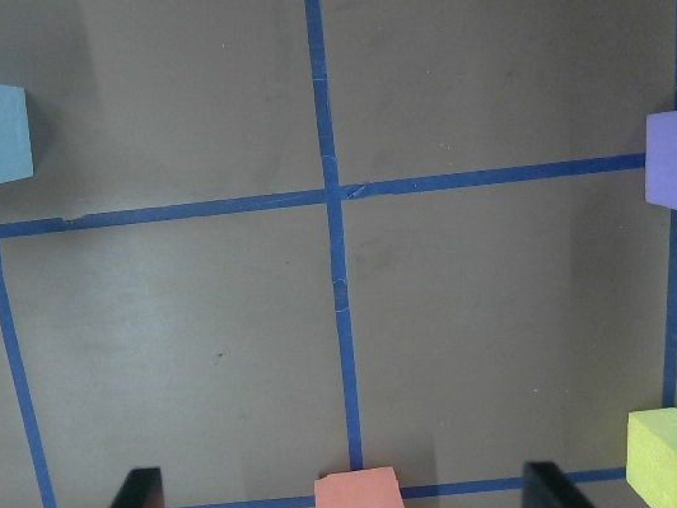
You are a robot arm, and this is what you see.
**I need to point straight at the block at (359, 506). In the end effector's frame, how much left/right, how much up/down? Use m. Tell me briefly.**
Move the gripper 0.032 metres right and 0.137 metres down.

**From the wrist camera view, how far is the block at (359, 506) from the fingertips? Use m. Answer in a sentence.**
The distance from the fingertips to the block at (359, 506) is 0.276 metres.

